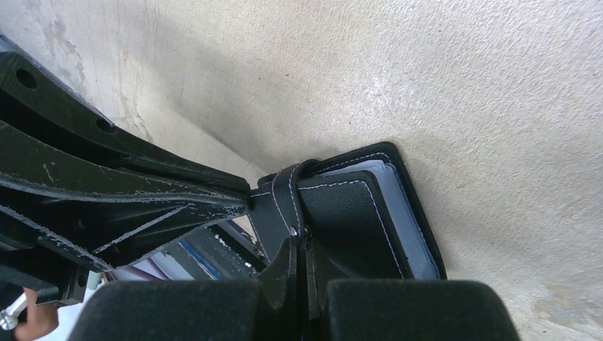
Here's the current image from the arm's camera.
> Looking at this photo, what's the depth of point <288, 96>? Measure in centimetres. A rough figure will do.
16 centimetres
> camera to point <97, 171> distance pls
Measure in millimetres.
126 millimetres
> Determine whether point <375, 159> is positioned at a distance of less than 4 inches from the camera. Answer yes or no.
no
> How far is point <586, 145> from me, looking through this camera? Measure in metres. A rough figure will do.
0.09 metres
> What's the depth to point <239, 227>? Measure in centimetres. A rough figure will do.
26 centimetres
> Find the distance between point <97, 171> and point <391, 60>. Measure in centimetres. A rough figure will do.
13 centimetres
